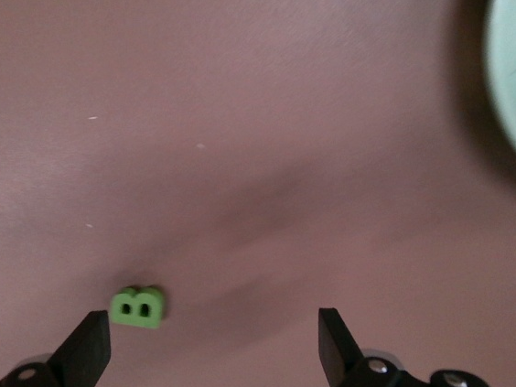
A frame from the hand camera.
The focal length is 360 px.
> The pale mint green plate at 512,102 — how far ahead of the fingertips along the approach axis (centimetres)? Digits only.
2.8
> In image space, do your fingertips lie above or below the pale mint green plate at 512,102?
below
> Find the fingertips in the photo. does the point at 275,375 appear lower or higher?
lower
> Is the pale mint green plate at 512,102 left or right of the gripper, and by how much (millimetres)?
154 right
